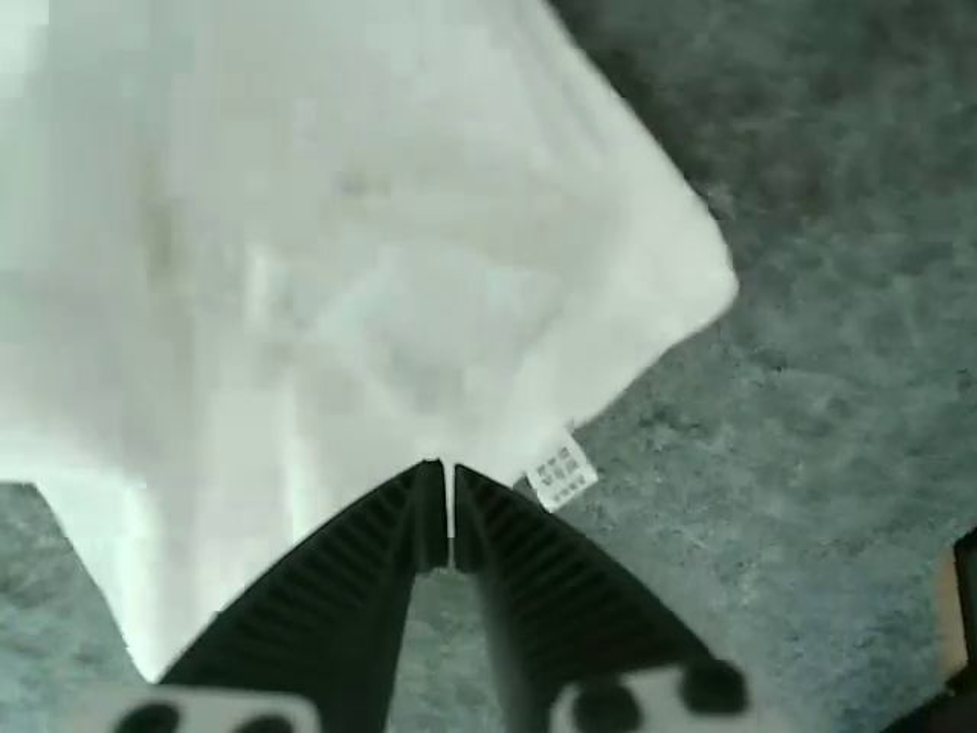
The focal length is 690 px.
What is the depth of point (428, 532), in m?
0.120
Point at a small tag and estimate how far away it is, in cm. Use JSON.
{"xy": [557, 471], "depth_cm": 17.7}
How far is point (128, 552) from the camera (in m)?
0.182
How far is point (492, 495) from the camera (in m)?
0.123
